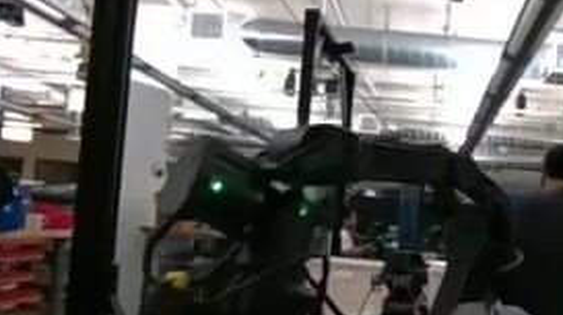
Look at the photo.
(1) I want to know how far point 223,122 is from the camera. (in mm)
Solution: It's about 5677 mm away.
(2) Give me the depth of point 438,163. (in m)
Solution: It's about 0.715 m away.
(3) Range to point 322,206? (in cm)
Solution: 61.8 cm.
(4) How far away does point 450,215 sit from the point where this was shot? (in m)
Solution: The camera is 0.753 m from point 450,215.
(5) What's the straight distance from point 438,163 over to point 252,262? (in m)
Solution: About 0.261 m apart.
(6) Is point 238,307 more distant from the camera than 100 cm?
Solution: no
